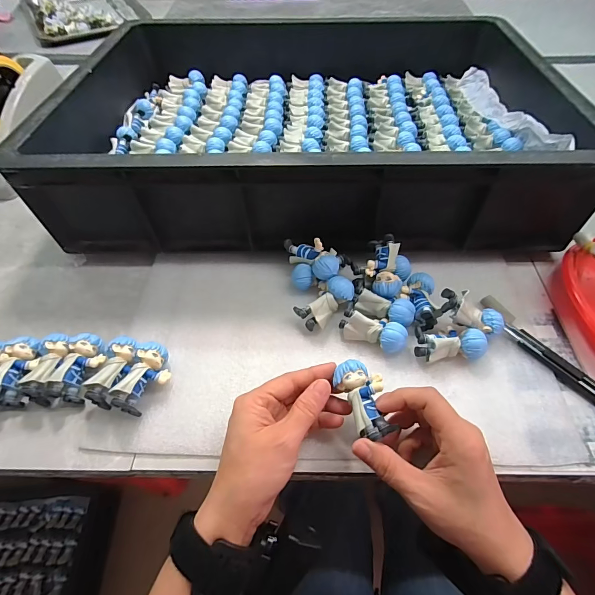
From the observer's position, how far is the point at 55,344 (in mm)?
327

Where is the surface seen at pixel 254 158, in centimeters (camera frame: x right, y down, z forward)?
(-3.9, -12.6, 31.9)

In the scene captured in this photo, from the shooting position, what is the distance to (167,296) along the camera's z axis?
38.1 cm

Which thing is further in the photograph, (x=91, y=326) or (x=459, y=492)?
(x=91, y=326)

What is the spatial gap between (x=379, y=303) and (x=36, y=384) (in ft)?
1.022

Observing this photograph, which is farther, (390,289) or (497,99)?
(497,99)

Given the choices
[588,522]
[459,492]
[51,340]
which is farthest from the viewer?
[588,522]

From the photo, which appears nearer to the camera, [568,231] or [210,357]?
[210,357]

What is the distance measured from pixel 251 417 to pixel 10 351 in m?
0.241

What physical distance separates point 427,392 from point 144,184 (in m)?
0.311

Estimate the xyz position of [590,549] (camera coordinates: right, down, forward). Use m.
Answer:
(0.502, 0.432, 0.572)

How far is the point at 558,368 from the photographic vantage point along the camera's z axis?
0.305 meters

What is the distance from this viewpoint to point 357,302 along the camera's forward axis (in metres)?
0.346

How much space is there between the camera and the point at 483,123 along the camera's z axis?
0.483 m

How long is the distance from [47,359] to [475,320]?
15.31 inches

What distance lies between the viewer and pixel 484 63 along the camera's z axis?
1.775 feet

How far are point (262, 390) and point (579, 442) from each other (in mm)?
262

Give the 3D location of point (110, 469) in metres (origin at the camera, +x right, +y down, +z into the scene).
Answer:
(-0.150, 0.139, 0.285)

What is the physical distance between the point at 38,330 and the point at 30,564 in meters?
0.789

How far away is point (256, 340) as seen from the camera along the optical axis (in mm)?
344

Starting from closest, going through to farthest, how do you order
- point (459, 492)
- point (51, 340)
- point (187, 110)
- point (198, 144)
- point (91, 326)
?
point (459, 492) → point (51, 340) → point (91, 326) → point (198, 144) → point (187, 110)

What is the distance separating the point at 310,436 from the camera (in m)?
0.288

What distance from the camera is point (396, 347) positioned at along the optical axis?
0.316m
